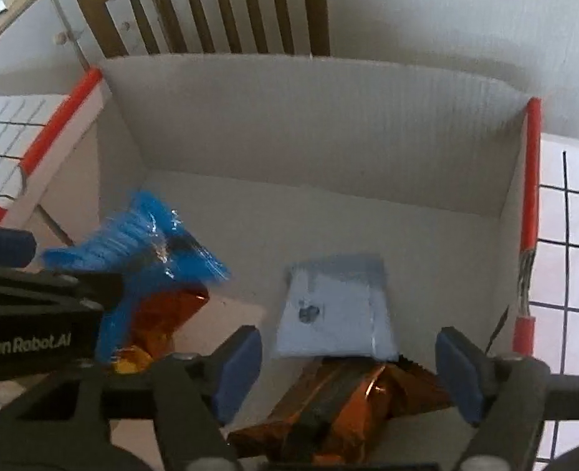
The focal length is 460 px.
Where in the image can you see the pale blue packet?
(338, 309)

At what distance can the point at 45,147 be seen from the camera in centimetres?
25.4

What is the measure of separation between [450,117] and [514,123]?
3.5 cm

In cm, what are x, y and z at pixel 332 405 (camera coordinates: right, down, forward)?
(1.7, 7.2, 18.7)

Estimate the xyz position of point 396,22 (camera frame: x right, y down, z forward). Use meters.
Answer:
(0.228, -0.478, 0.941)

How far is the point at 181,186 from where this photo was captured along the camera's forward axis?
34.8 cm

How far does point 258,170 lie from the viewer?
0.324 metres

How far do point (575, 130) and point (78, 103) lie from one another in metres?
1.174

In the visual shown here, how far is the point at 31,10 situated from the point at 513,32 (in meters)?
0.983

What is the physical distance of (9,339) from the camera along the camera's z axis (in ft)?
0.341

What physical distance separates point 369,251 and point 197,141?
0.461 feet

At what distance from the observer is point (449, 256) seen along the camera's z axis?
0.905ft

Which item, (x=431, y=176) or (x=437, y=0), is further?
(x=437, y=0)

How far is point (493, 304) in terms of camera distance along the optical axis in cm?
23.5

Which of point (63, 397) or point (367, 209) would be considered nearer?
point (63, 397)

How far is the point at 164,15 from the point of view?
31.20 inches

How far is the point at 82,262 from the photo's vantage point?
0.181 meters
